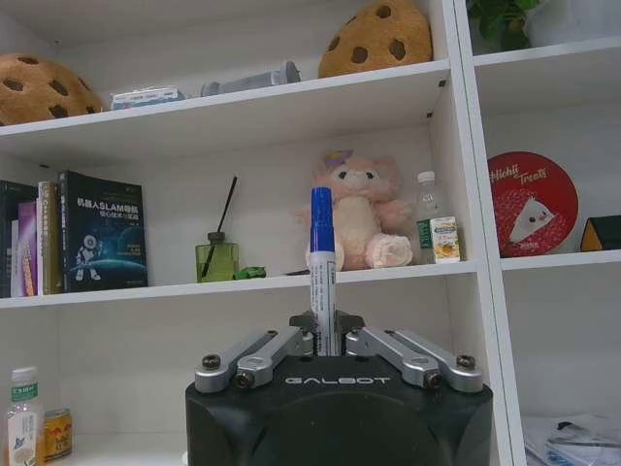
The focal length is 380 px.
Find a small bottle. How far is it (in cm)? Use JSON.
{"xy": [225, 257], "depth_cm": 85.2}
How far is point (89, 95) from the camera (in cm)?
90.7
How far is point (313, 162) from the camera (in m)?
0.880
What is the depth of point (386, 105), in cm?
74.1
